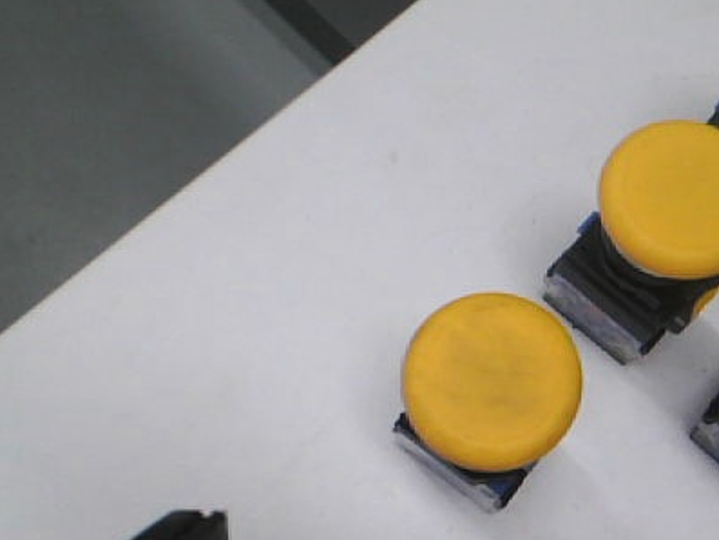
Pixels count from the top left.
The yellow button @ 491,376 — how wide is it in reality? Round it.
4 cm
